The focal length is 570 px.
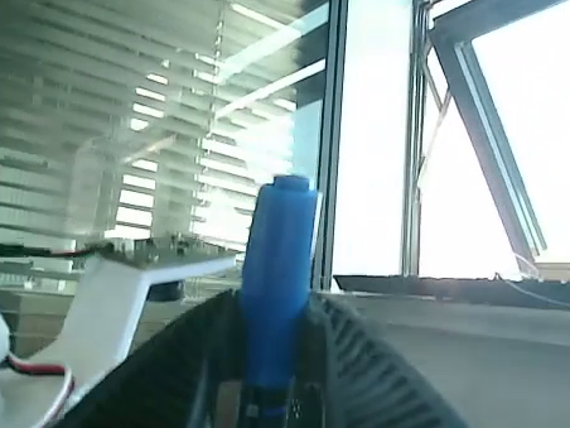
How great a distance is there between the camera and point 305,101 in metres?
0.889

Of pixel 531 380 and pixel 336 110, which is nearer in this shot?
pixel 531 380

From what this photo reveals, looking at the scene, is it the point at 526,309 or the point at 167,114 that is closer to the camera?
the point at 526,309

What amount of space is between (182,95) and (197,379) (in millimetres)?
717

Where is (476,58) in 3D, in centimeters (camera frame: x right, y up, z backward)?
(32.0, 26.0, -93.9)

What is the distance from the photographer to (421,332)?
629 millimetres

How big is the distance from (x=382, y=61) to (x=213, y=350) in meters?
0.874

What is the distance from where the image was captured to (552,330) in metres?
0.485

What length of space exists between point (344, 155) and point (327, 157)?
0.088 ft

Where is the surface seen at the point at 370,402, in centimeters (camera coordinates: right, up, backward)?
(1.4, -3.1, -9.3)

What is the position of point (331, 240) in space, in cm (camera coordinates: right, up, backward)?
(6.7, -3.8, -82.3)

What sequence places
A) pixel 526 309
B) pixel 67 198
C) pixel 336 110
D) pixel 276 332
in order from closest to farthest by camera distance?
pixel 276 332
pixel 526 309
pixel 67 198
pixel 336 110

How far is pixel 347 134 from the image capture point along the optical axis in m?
0.864

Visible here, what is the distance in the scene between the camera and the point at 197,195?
0.767m

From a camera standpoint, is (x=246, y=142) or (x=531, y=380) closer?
(x=531, y=380)

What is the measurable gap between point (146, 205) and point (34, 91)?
0.185m

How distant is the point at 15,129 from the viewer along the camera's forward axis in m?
0.658

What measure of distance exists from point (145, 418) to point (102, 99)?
0.685 m

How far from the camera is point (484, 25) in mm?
912

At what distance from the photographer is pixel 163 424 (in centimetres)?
8.9

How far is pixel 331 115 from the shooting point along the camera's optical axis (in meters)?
0.875

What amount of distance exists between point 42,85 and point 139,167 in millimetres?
146

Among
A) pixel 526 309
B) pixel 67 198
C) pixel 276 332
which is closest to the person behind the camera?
pixel 276 332
